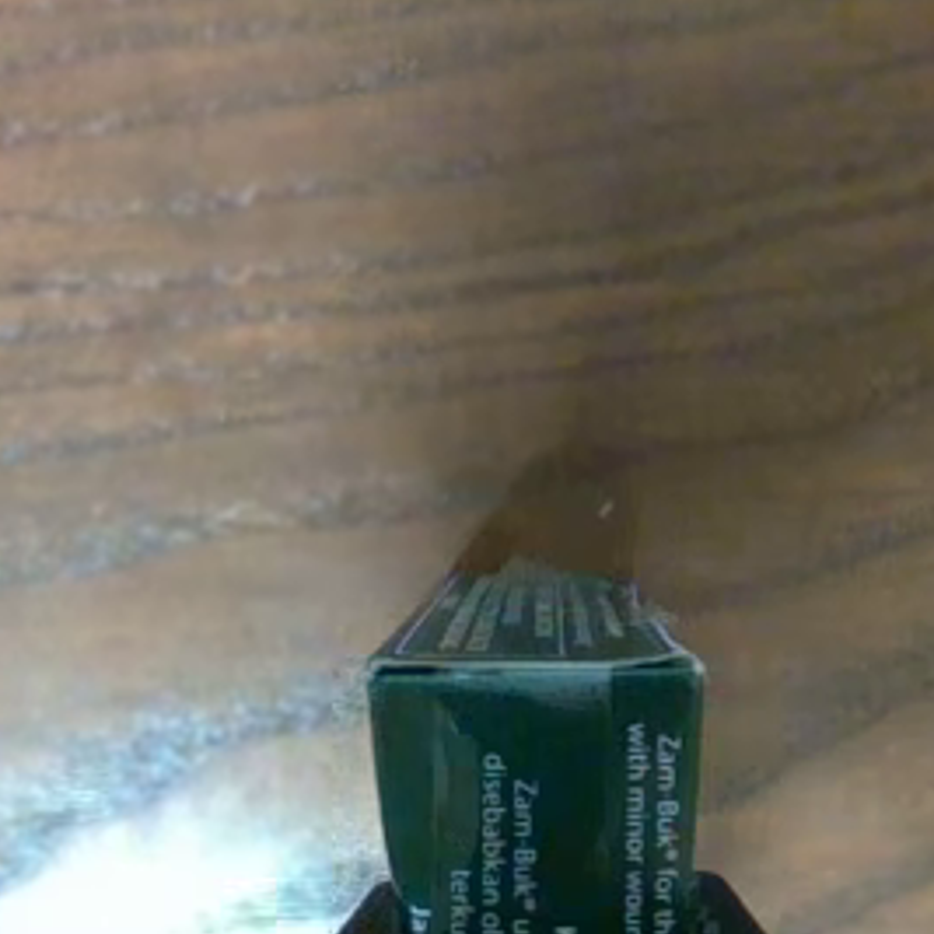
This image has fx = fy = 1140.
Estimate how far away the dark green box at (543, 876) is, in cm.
7.7
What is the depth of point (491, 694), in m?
0.074
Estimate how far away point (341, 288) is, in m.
0.141
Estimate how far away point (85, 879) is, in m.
0.144
